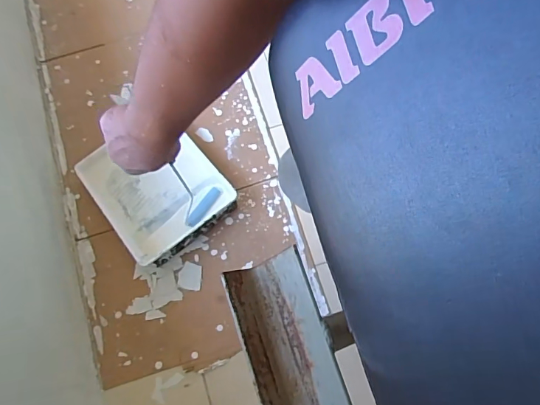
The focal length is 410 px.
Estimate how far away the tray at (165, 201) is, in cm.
105.8
